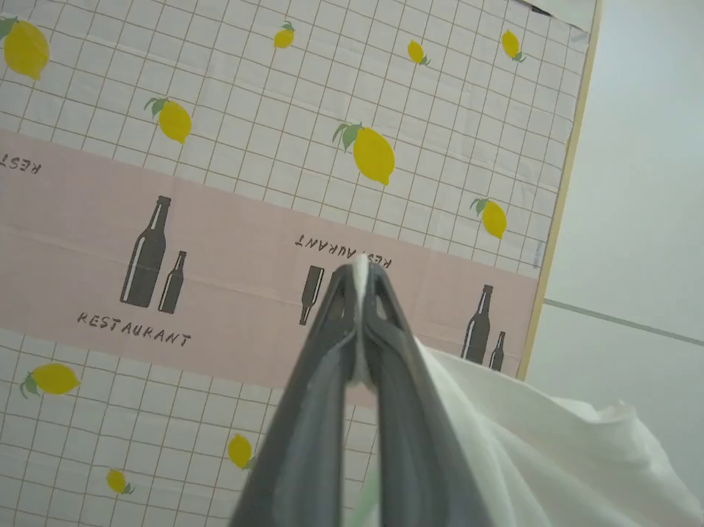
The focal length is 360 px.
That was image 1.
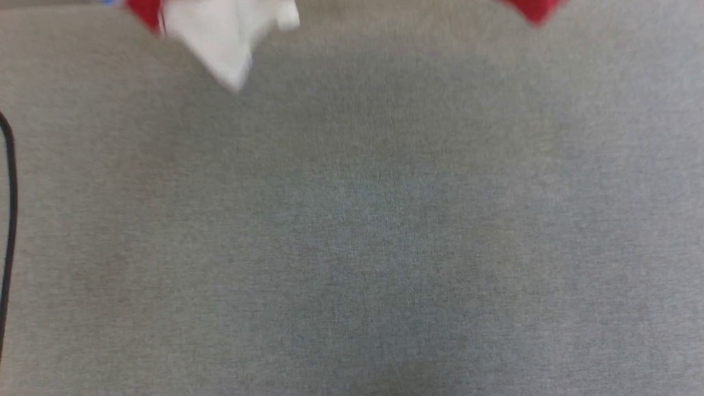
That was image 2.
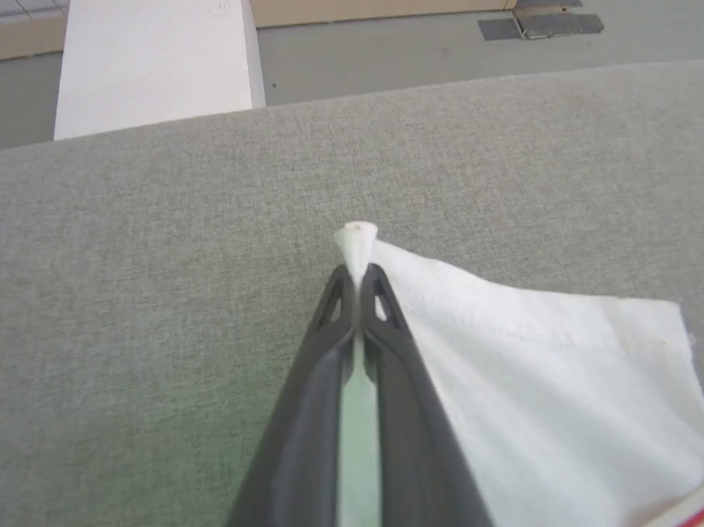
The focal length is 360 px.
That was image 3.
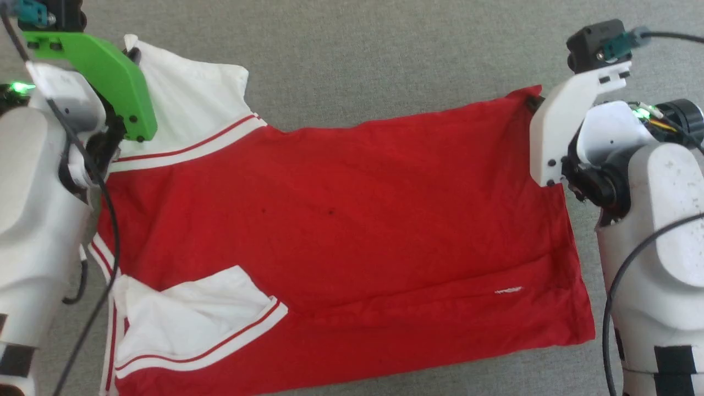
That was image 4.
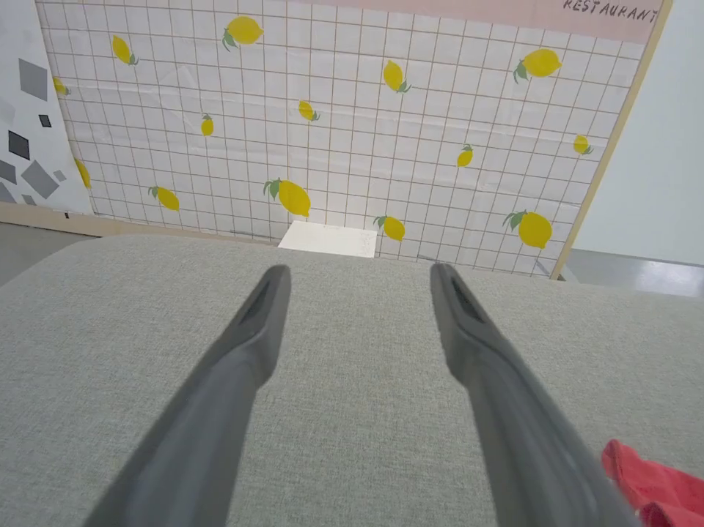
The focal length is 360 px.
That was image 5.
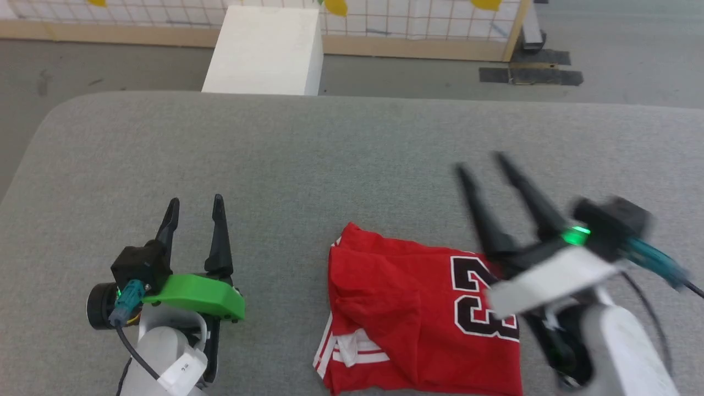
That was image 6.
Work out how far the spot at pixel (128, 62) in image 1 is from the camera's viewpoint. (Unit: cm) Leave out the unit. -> 59.1
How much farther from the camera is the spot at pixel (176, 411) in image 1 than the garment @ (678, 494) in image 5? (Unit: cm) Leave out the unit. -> 40.7
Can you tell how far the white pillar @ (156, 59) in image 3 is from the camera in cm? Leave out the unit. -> 40.0
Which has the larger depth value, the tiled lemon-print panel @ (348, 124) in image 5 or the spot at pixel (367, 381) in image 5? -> tiled lemon-print panel @ (348, 124) in image 5
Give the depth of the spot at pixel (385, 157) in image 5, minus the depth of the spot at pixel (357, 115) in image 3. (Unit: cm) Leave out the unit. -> 65.3
